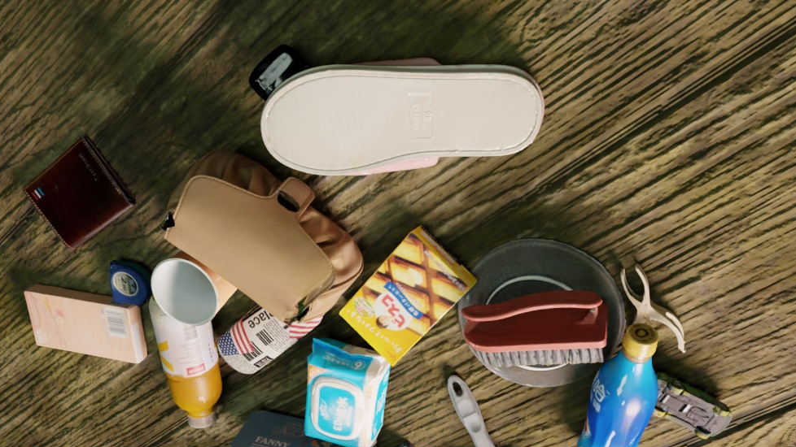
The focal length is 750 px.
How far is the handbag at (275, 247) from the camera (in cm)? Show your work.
Edge pixels: (186, 176), (348, 288)
True span ≈ 20.4 cm
Span in pixels = √((348 − 186)² + (288 − 176)²) = 197 px
Depth = focal length × true span ÷ span in pixels = 750 × 20.4 ÷ 197 = 77.7 cm
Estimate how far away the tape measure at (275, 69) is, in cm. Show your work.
Edge pixels: (251, 88), (299, 52)
True span ≈ 5.9 cm
Span in pixels = √((299 − 251)² + (88 − 52)²) = 60 px
Depth = focal length × true span ÷ span in pixels = 750 × 5.9 ÷ 60 = 73.8 cm
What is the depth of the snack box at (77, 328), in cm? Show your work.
Edge pixels: (28, 311), (144, 333)
True span ≈ 15.5 cm
Span in pixels = √((144 − 28)² + (333 − 311)²) = 118 px
Depth = focal length × true span ÷ span in pixels = 750 × 15.5 ÷ 118 = 98.5 cm
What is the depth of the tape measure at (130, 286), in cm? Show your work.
Edge pixels: (129, 260), (129, 304)
True span ≈ 5.4 cm
Span in pixels = 304 − 260 = 44 px
Depth = focal length × true span ÷ span in pixels = 750 × 5.4 ÷ 44 = 92.0 cm
